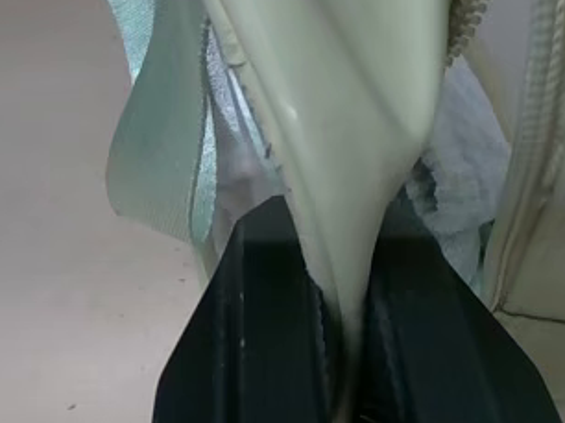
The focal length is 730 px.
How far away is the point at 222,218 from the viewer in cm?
11.6

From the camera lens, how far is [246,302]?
65mm

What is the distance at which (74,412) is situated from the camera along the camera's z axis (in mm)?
197

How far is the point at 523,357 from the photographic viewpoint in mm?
66

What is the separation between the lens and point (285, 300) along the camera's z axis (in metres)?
0.07

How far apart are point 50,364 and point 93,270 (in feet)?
0.10

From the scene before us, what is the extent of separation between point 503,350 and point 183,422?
2.8 centimetres

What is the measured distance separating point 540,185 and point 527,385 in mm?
25

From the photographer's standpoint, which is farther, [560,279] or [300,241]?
[560,279]

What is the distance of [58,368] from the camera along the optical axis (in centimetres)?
20.2

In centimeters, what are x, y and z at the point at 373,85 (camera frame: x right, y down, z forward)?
(0.9, -1.3, 7.4)

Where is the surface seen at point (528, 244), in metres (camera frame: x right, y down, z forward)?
(0.029, 0.004, 0.087)

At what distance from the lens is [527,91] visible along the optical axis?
77mm

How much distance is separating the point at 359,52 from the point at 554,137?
0.02 m

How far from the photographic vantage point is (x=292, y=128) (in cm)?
6.8

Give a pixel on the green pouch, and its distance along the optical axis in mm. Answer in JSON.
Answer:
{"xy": [377, 122], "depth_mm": 72}

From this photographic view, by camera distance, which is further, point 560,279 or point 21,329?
point 21,329

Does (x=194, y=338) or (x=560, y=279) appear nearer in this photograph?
(x=194, y=338)
